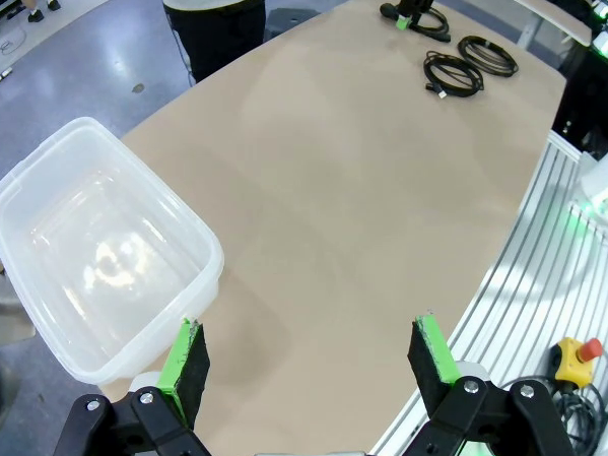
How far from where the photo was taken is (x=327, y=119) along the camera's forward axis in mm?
609

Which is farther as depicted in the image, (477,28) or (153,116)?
(477,28)

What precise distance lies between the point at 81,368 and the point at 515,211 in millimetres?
641

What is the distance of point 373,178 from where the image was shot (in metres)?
0.553

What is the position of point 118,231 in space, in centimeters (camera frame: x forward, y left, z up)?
(47.2, 26.1, -0.4)

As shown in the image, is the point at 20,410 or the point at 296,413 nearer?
the point at 296,413

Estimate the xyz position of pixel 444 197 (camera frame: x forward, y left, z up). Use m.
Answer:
(0.544, -0.218, 0.048)

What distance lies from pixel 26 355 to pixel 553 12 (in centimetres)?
271.3

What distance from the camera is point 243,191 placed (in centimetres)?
52.9

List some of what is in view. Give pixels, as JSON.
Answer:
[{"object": "clear plastic tub", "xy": [95, 246]}]

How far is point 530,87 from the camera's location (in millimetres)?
724

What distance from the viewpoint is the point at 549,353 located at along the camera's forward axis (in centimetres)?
56.7

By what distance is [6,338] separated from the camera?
119.5cm

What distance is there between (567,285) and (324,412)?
60.3cm

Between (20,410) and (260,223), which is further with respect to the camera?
(20,410)

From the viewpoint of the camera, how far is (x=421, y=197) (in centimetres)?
54.1

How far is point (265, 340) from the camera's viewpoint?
0.427m

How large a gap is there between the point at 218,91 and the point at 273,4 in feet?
7.115
